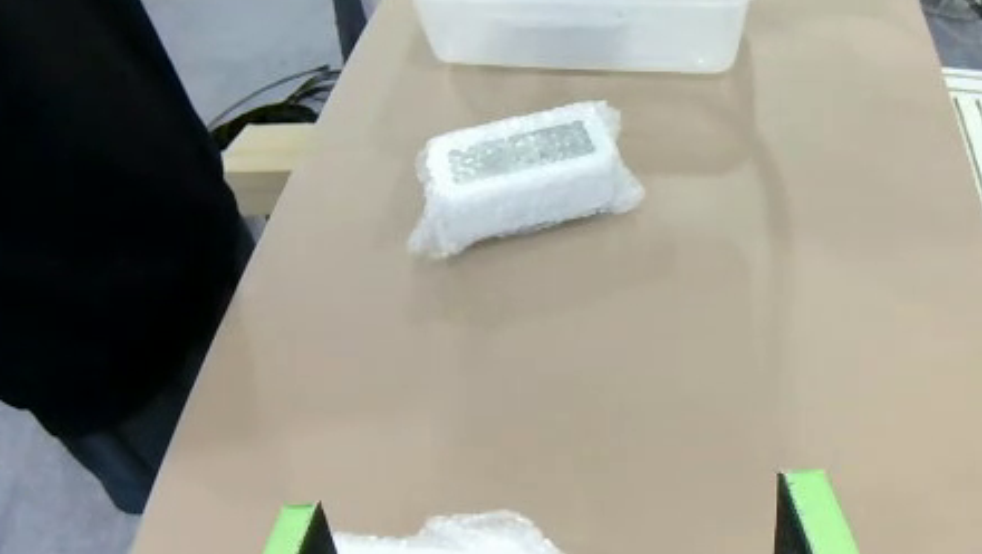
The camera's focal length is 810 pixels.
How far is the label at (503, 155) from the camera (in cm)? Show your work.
Actual span ≈ 10.8 cm
Endpoints: (449, 169), (588, 135)
Span in the image = √((588 - 449)² + (169 - 135)²) = 143 px
Distance = focal length · actual span / span in the image = 810 · 10.8 / 143 = 61.2 cm
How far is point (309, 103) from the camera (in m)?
2.196
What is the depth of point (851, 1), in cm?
79.2
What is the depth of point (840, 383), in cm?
52.0
